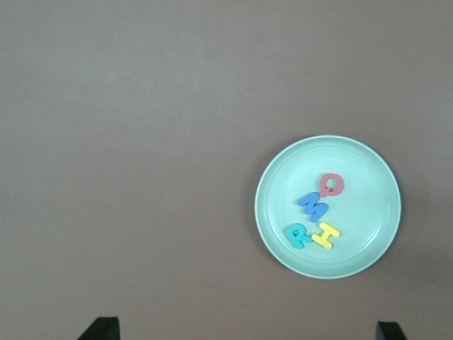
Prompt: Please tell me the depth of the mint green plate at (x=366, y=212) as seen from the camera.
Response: Roughly 61.5 cm

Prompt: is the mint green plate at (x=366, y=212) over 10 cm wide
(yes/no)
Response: Yes

